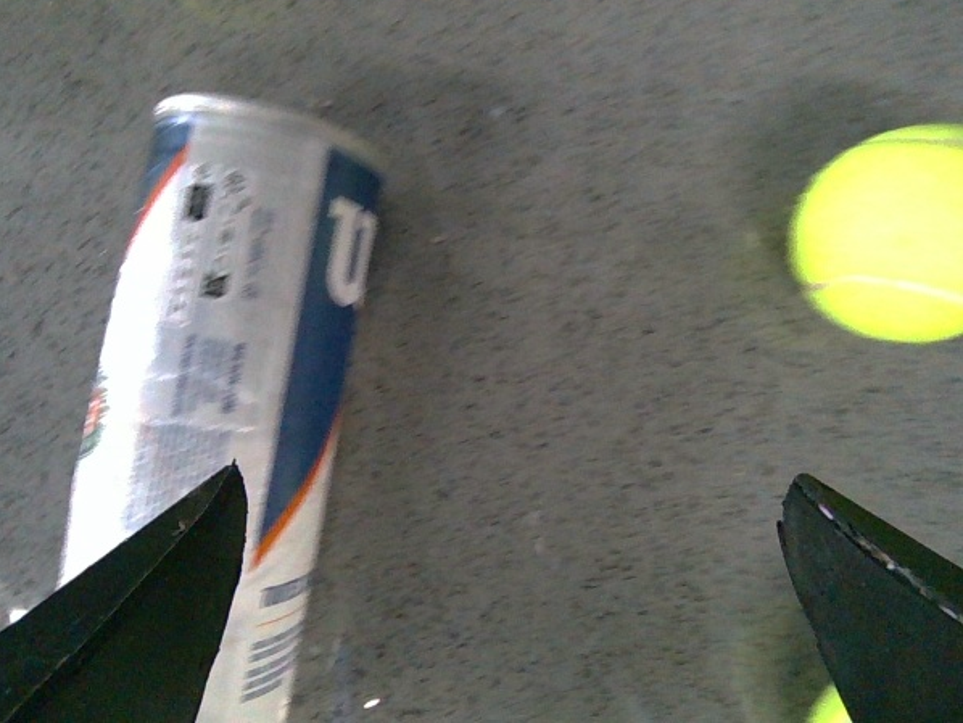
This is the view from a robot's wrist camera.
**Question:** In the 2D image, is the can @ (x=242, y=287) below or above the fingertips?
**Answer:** Above.

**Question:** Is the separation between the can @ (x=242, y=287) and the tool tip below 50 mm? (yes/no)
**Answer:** No.

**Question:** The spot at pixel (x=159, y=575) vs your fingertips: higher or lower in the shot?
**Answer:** Lower.

